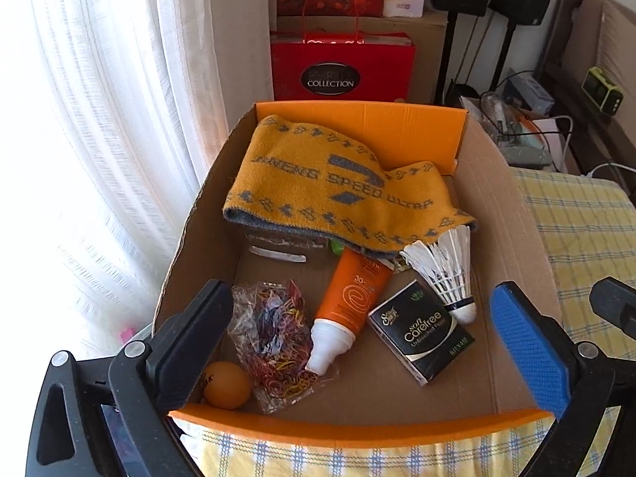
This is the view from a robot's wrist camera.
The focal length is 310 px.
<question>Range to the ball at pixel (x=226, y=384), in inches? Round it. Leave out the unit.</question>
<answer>7</answer>
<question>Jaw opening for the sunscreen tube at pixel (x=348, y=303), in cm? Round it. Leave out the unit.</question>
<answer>4</answer>
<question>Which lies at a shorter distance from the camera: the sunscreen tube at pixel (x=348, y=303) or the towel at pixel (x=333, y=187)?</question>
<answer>sunscreen tube</answer>
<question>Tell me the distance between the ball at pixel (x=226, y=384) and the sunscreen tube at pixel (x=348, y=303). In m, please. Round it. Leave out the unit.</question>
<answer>0.11</answer>
